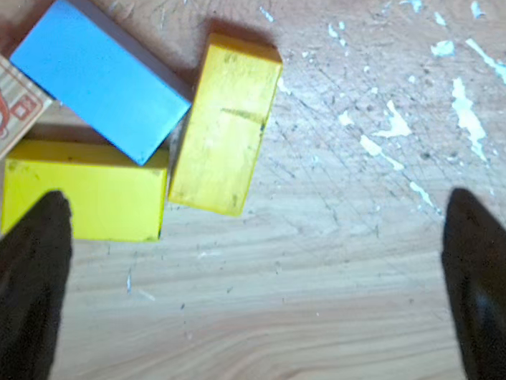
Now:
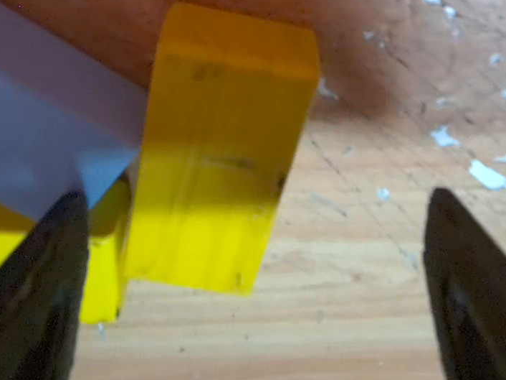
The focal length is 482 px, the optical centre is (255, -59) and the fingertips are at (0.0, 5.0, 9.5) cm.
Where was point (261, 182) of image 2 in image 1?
[252, 127]
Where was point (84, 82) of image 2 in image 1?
[163, 73]
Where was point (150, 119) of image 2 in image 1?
[199, 87]
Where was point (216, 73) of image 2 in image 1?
[235, 59]
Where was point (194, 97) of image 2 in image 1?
[223, 72]
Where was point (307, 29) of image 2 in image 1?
[275, 48]
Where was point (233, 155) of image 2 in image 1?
[239, 109]
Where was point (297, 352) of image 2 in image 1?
[261, 305]
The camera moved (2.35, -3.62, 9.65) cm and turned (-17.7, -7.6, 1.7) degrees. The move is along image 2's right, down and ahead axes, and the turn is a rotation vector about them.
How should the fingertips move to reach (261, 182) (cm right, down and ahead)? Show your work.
Match in image 1: (252, 127)
Lens distortion: small
With the camera's turn undone = (252, 127) rotated by (17.7, 7.6, -1.7) degrees = (318, -31)
Shift in y = -31 − 182 = -213 px
Pixels from centre = -31 − (-59) = 28 px
Depth = (focal length × move down − pixels from centre × move ahead) ÷ shift = (482 × (-3.62) − 28 × 9.65) ÷ (-213) = (-1744.84 − 270.2) ÷ (-213) = -2015.04 ÷ (-213) = 9.5 cm
Right of the camera ≈ 0.1 cm
Down from the camera ≈ 4.4 cm
Offset = (right, down, depth) − fingertips = (0.1, 4.4, 9.5) − (0.0, 5.0, 9.5) = (0.1, -0.6, 0.0) cm
Between the fingers? yes
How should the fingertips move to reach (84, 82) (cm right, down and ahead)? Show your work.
Match in image 1: (163, 73)
Lens distortion: small
With the camera's turn undone = (163, 73) rotated by (17.7, 7.6, -1.7) degrees = (232, -78)
Shift in y = -78 − 82 = -160 px
Pixels from centre = -78 − (-59) = -19 px
Depth = (focal length × move down − pixels from centre × move ahead) ÷ shift = (482 × (-3.62) − (-19) × 9.65) ÷ (-160) = (-1744.84 − (-183.35)) ÷ (-160) = -1561.49 ÷ (-160) = 9.8 cm
Right of the camera ≈ -3.5 cm
Down from the camera ≈ 2.7 cm
Offset = (right, down, depth) − fingertips = (-3.5, 2.7, 9.8) − (0.0, 5.0, 9.5) = (-3.5, -2.3, 0.3) cm
Between the fingers? no
